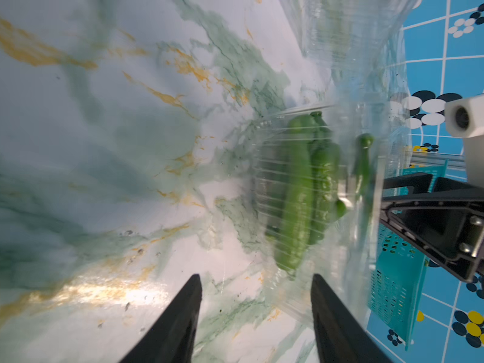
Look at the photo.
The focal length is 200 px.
Distance between end-effector fingertips and the teal basket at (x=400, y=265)?
Options: 37 cm | 61 cm | 102 cm | 22 cm
37 cm
